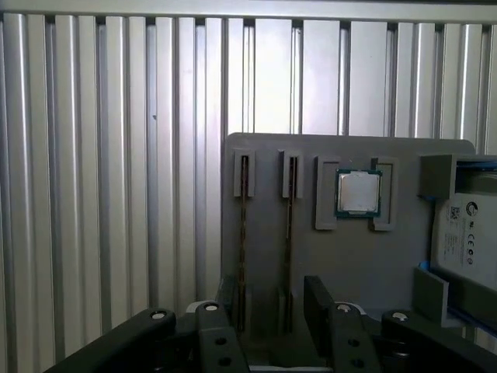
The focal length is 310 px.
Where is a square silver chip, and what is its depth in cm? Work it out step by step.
Location: (358, 198)
Edge pixels: (357, 214), (359, 171)
Apparent size = sqrt((359 - 357)**2 + (214 - 171)**2) = 43 px
True size ~ 3.3 cm
Distance from the camera = focal length * true size / apparent size = 310 * 3.3 / 43 = 23.8 cm
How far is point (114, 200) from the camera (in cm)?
25.2
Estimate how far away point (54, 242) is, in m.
0.254
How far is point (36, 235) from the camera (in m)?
0.252
